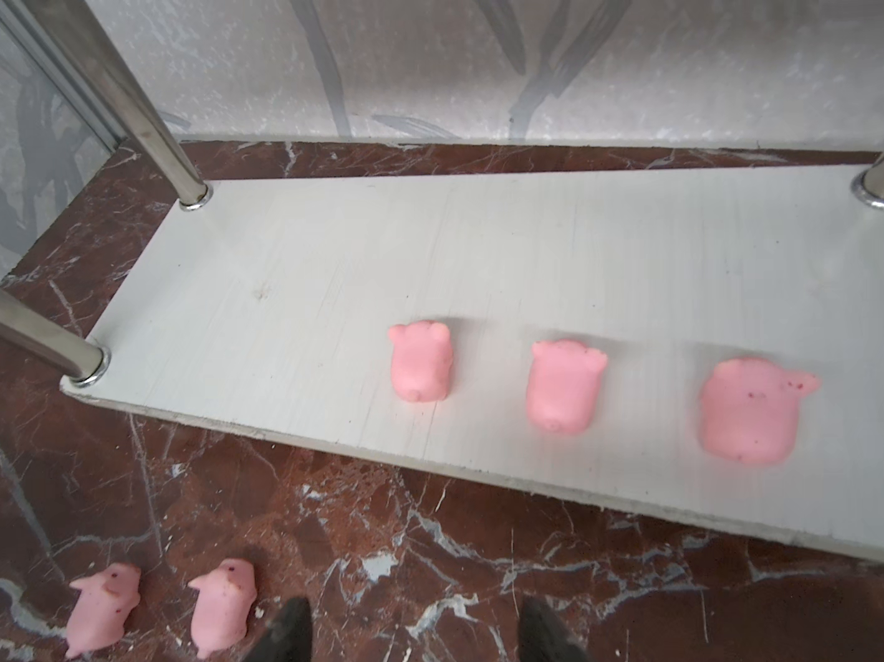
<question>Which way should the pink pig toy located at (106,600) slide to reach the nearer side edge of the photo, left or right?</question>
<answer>Left.</answer>
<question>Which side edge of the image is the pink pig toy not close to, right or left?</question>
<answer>Right.</answer>
